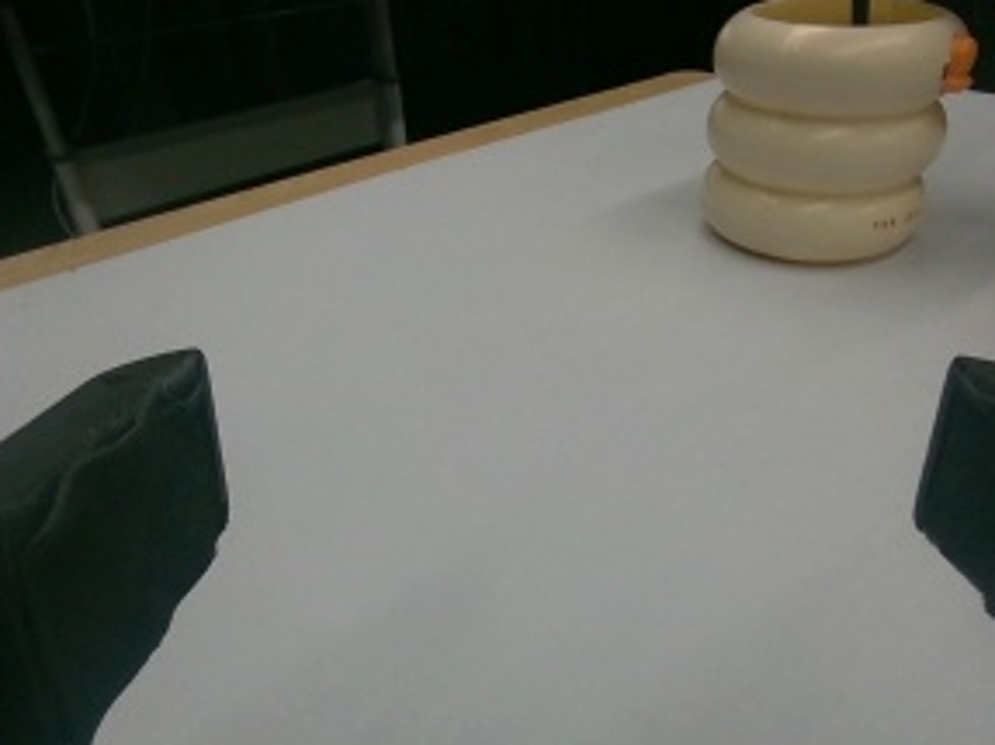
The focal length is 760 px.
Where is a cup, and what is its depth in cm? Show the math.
Location: (826, 126)
Endpoints: (708, 122), (943, 136)
Span in pixels = √((943 - 708)² + (136 - 122)²) = 235 px
Real span ≈ 9.9 cm
Distance = focal length · real span / span in pixels = 760 · 9.9 / 235 = 32.0 cm
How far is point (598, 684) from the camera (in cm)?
17.8
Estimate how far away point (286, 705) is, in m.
0.18
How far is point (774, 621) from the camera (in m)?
0.19
